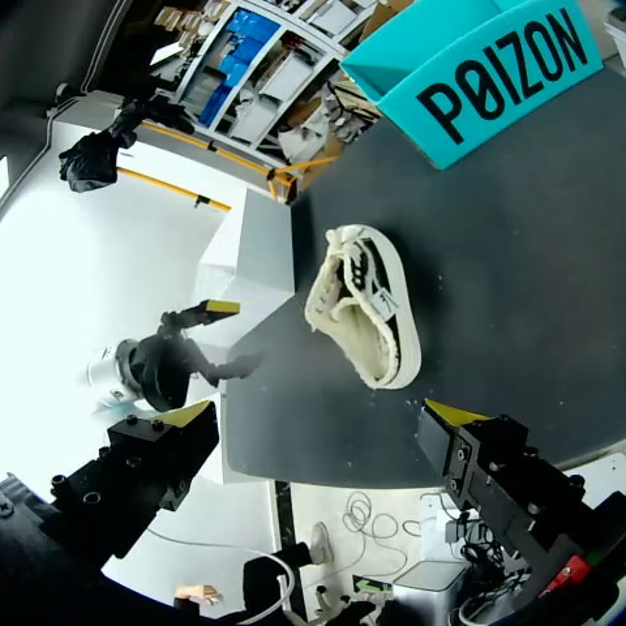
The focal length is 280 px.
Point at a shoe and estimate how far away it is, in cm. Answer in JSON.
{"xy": [357, 300], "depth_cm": 30.8}
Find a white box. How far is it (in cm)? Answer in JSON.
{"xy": [284, 84], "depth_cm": 154.9}
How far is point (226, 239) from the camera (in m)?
0.793
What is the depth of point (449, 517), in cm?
69.7
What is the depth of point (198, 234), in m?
1.801
